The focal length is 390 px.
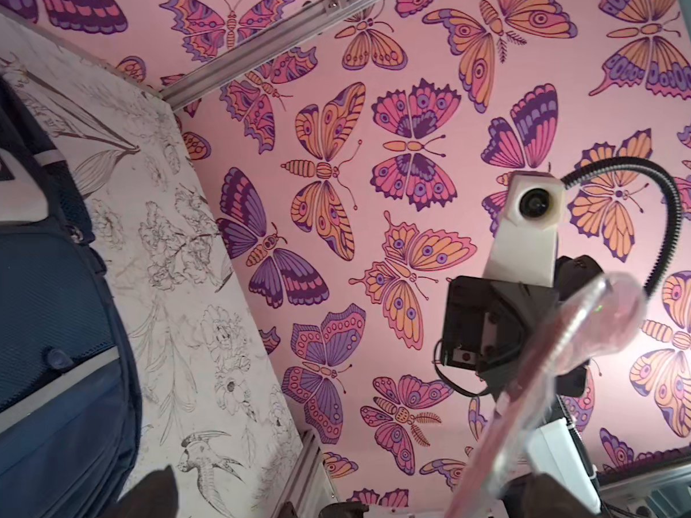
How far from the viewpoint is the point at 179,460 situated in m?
0.461

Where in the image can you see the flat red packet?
(504,414)

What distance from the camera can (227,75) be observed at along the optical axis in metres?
0.812

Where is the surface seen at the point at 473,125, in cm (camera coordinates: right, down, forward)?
(24.8, -24.3, 76.2)

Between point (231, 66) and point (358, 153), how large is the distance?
304 mm

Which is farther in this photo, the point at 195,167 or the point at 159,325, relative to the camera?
the point at 195,167

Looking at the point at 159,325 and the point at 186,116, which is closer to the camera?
the point at 159,325

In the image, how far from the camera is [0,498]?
0.203 metres

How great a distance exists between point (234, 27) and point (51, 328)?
642 millimetres

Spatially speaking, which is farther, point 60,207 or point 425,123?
point 425,123

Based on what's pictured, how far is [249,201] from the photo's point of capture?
32.96 inches

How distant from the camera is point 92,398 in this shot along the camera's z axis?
27.0 centimetres

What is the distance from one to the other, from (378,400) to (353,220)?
1.200 ft

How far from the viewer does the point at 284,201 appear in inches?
32.53

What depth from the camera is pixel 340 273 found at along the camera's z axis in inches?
32.26

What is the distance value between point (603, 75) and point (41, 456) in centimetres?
92.7

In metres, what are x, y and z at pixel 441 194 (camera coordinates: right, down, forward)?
(0.191, -0.120, 0.780)

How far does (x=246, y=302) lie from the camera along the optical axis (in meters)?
0.781
